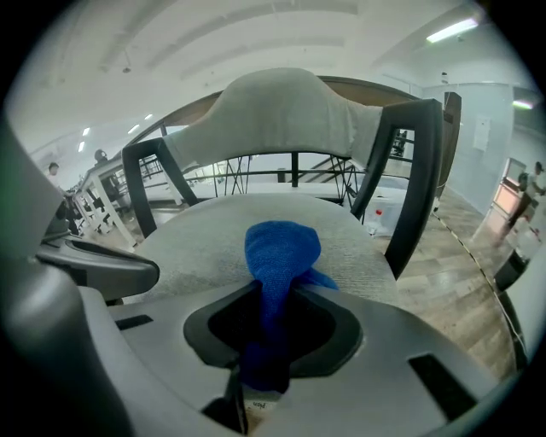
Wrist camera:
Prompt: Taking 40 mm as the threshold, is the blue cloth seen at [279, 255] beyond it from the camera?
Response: yep

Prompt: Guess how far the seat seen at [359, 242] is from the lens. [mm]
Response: That's 153 mm.

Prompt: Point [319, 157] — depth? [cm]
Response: Estimated at 227.9 cm.

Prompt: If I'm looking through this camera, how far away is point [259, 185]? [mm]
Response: Close to 1306 mm.

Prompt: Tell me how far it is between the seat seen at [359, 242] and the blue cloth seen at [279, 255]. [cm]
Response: Around 12.0 cm.

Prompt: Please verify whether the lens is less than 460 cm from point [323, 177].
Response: yep

